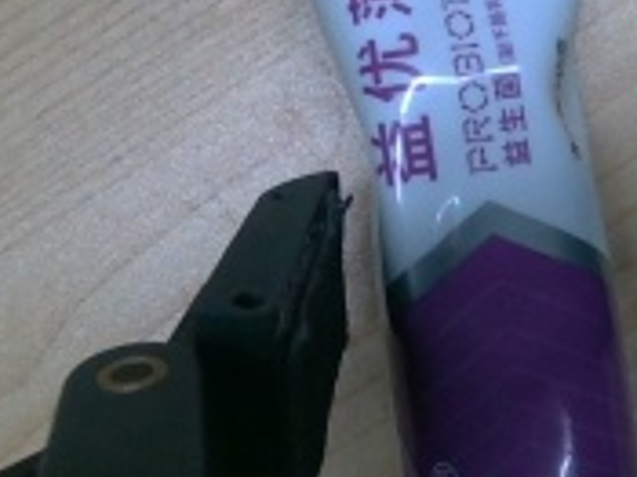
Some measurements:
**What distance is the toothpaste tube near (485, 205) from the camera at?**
~9.6 cm.

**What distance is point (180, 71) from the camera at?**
~12.6 cm.

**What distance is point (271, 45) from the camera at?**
~12.2 cm.

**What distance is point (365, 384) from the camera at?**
~12.5 cm.

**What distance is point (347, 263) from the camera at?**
~12.2 cm.

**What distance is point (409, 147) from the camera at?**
~9.6 cm.

